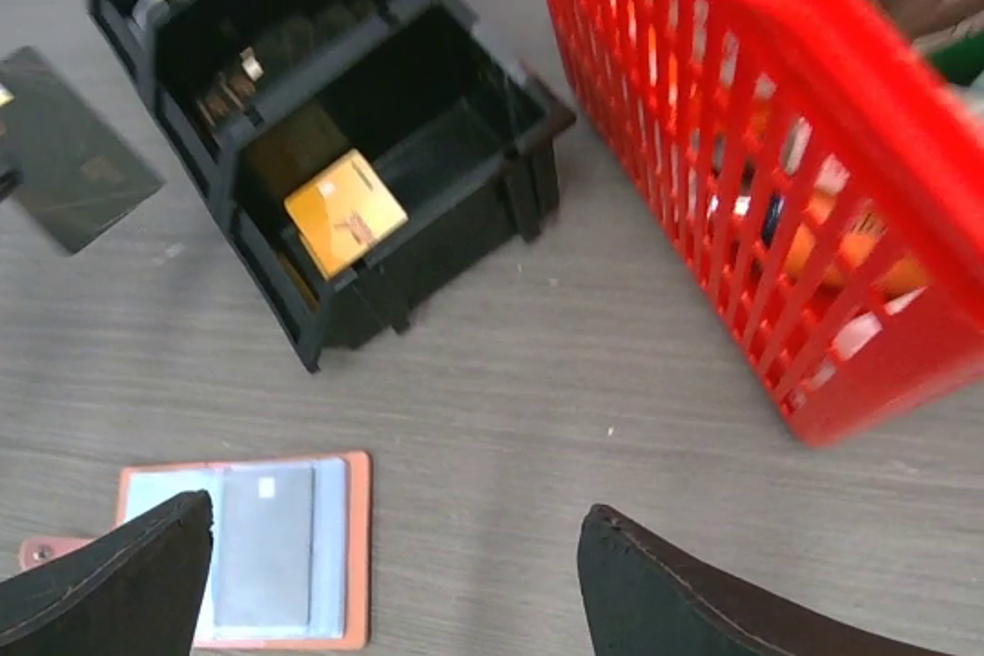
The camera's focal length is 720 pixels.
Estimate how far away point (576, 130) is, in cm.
41.5
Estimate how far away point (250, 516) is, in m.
0.383
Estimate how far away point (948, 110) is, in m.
0.122
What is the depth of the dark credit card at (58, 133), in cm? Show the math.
Real size ≈ 4.4 cm
Edge pixels: (18, 174), (88, 105)
Size in pixels = √((88 - 18)² + (174 - 105)²) = 98 px
Depth = focal length · real size / size in pixels = 720 · 4.4 / 98 = 32.3 cm
